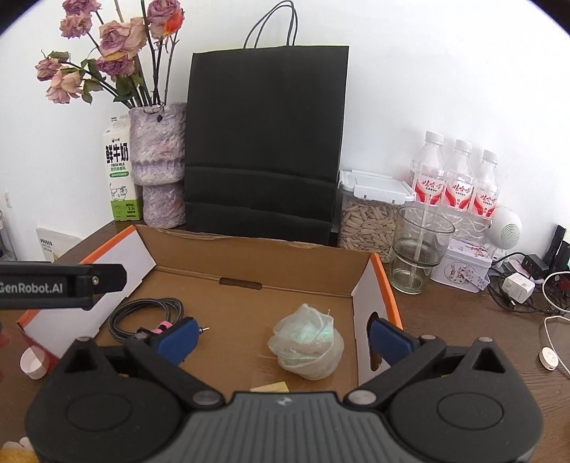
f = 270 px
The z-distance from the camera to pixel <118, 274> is 15.1 cm.
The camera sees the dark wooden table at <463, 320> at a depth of 30.4 cm.
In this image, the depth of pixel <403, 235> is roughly 33.2 cm.
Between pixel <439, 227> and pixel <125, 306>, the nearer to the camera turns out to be pixel <125, 306>.
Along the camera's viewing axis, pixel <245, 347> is 26.2 cm out.
